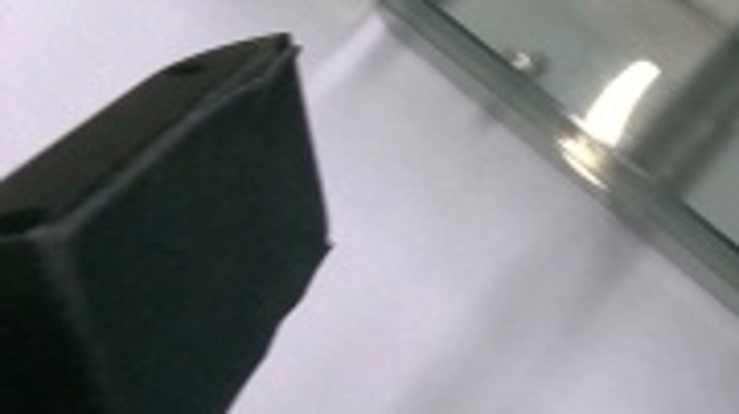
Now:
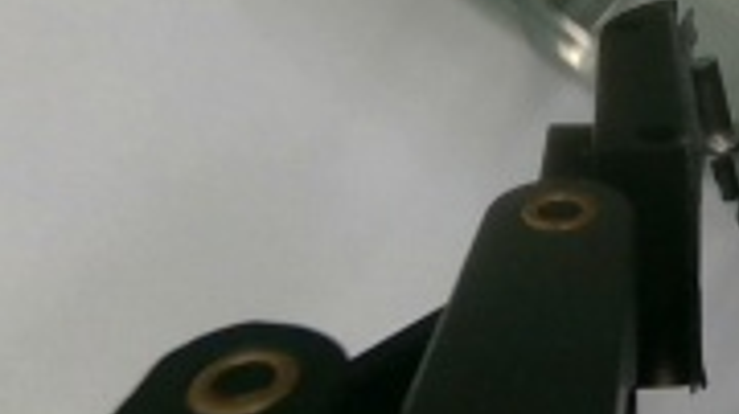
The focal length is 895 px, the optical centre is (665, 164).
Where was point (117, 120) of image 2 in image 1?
hidden
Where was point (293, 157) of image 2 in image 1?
[349, 315]
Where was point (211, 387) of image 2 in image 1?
on the gripper
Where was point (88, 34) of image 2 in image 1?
hidden
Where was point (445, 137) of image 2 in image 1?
[513, 300]
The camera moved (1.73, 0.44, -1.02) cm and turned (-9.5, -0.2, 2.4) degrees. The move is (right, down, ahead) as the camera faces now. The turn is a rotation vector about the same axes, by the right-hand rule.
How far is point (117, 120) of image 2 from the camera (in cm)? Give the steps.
In image 1: hidden, so can't triangulate
Estimated depth ≈ 17.8 cm
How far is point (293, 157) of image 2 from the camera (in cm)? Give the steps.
In image 1: (349, 315)
Lens distortion: small
With the camera's turn undone = (349, 315) rotated by (9.5, 0.2, -2.4) degrees = (361, 178)
Disparity in x = 361 - 293 = 68 px
Pixels from centre = 361 - 665 = -304 px
Depth = (focal length * move right - pixels from centre * move ahead) / disparity = (895 * 1.73 - (-304) * (-1.02)) / 68 = (1548.35 - 310.08) / 68 = 1238.27 / 68 = 18.2 cm
